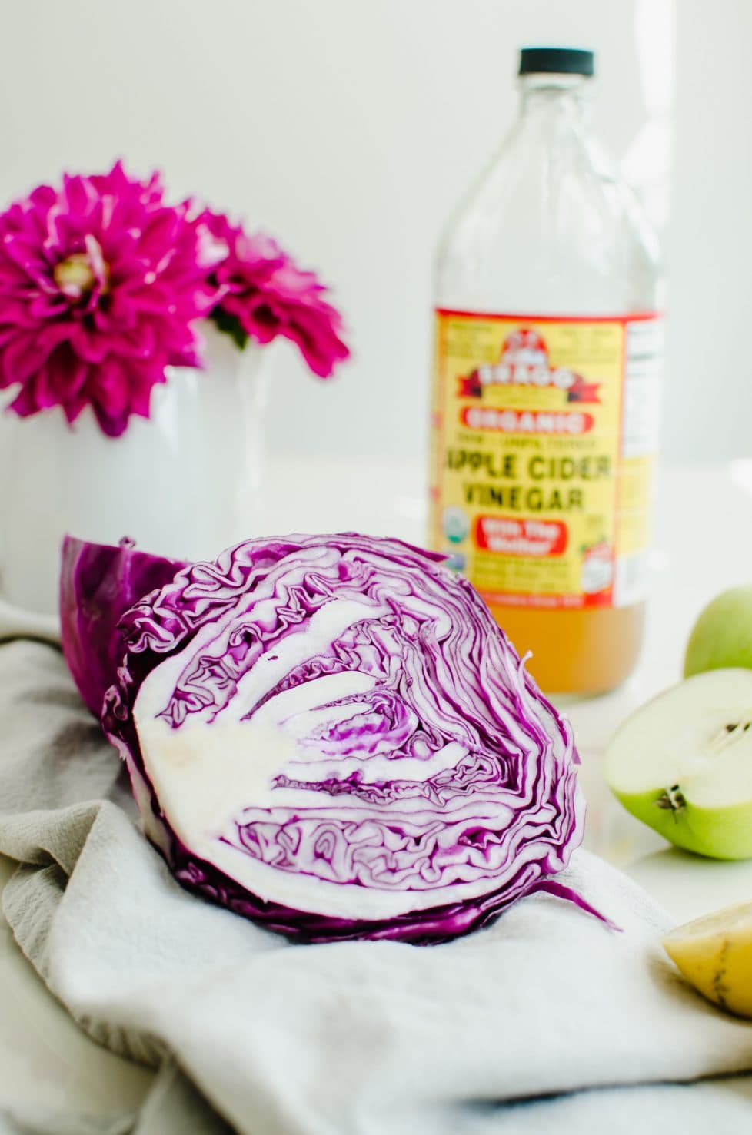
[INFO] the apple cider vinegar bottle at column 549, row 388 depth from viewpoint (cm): 81
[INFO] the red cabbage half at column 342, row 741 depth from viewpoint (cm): 64
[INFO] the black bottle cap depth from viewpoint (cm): 80
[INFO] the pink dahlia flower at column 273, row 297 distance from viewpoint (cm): 88
